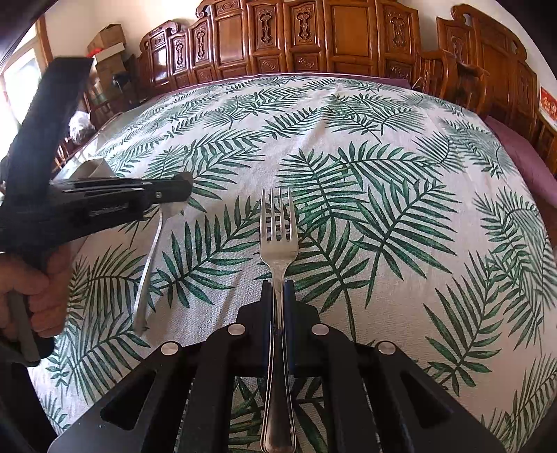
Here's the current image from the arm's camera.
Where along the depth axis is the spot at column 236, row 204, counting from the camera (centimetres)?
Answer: 18.3
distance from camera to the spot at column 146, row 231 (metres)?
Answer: 0.183
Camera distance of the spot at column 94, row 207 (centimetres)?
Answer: 7.5
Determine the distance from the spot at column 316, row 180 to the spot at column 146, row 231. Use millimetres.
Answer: 170
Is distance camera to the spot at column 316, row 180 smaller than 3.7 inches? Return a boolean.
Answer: false
